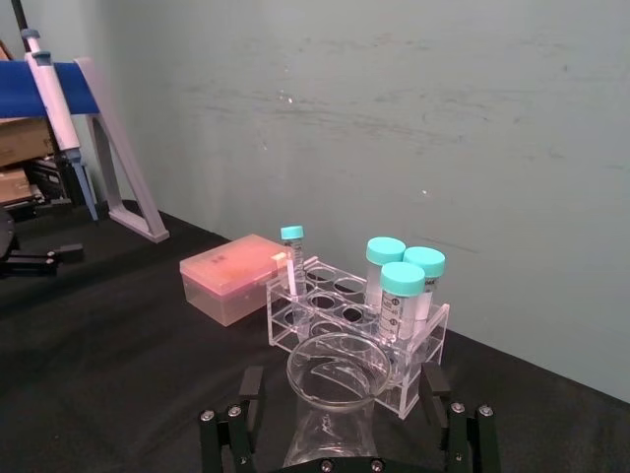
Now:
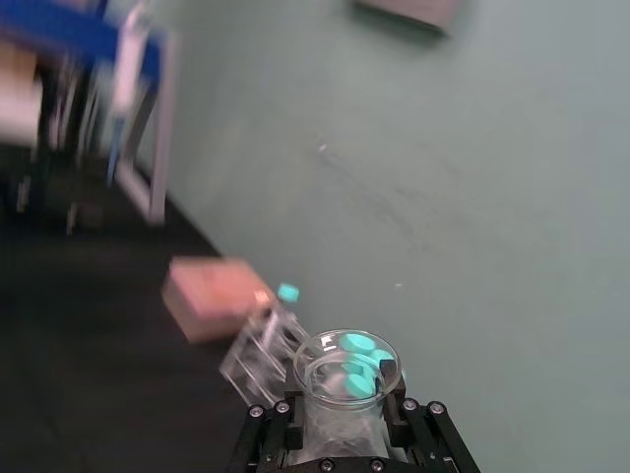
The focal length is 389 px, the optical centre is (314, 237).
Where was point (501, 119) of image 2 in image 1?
[503, 0]
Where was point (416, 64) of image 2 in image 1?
out of view
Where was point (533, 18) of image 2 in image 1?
out of view
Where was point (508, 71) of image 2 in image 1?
out of view
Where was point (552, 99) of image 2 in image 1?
out of view
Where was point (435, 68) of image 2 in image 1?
out of view
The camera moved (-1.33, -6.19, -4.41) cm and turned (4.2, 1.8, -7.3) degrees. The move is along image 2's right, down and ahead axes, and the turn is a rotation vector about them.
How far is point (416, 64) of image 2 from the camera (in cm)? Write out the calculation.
Match in image 1: out of view, so can't triangulate
Estimated depth ~ 63.1 cm
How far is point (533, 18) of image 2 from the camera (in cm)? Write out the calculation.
Match in image 1: out of view, so can't triangulate
Estimated depth ~ 52.9 cm
